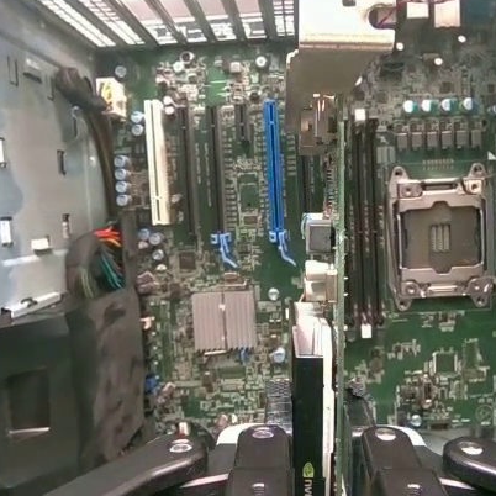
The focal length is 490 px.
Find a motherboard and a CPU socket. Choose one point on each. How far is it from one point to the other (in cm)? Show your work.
Motherboard: at (454, 128), depth ≈ 34.0 cm
CPU socket: at (439, 223), depth ≈ 34.5 cm
Offset across the image ≈ 6.7 cm
Depth offset = 34.5 - 34.0 = 0.5 cm
Total distance = sqrt(offset across the image^2 + depth offset^2) = sqrt(6.7^2 + 0.5^2) = 6.7 cm
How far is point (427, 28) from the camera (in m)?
0.33
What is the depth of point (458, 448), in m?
0.10
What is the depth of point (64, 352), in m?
0.24
